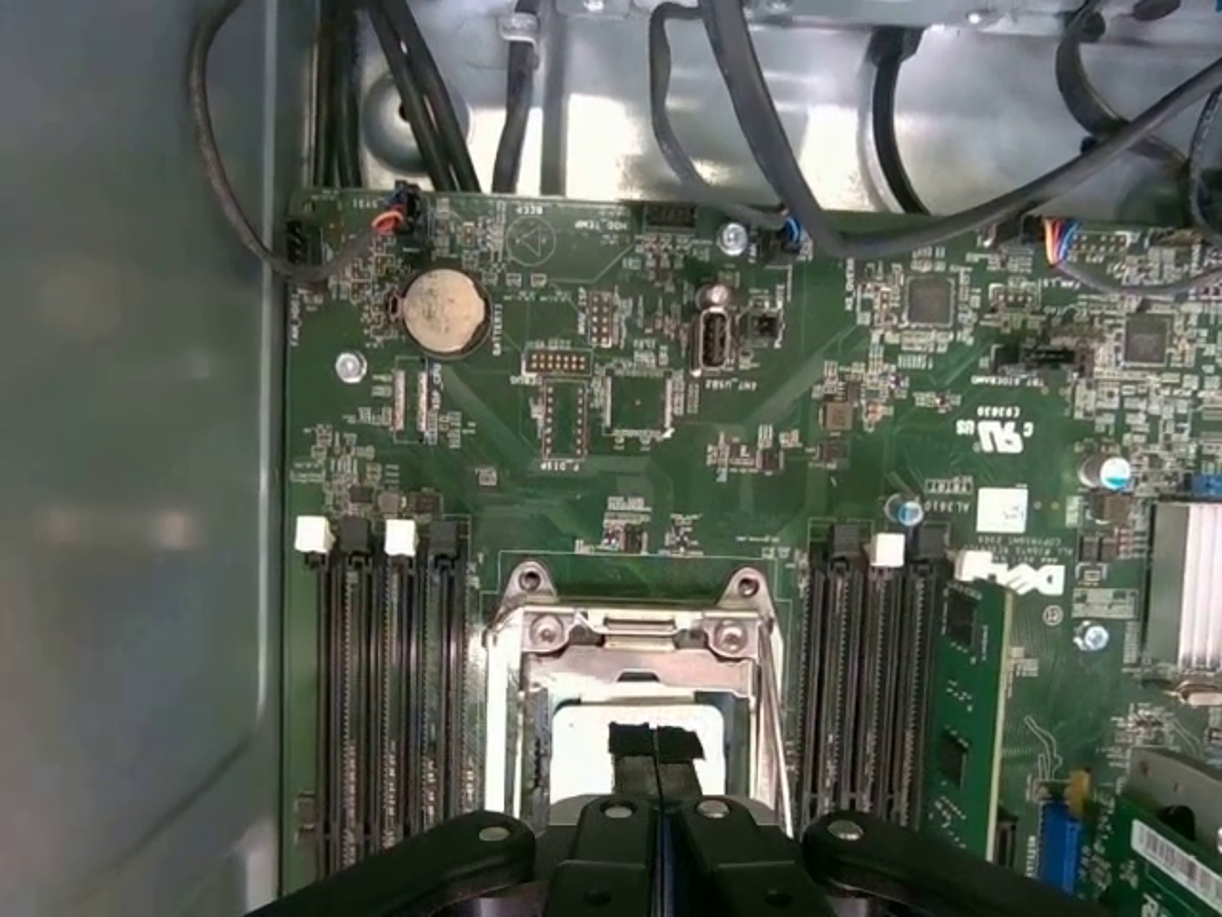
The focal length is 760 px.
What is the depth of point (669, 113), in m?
0.204
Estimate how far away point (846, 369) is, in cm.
19.6
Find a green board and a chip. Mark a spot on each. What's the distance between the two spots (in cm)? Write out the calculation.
Green board: at (569, 444), depth ~ 19.4 cm
Chip: at (930, 295), depth ~ 19.5 cm
Gap across the image ~ 10.1 cm
Depth gap = 19.5 - 19.4 = 0.1 cm
Distance = sqrt(gap across the image**2 + depth gap**2) = sqrt(10.1**2 + 0.1**2) = 10.1 cm
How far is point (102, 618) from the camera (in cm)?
12.5
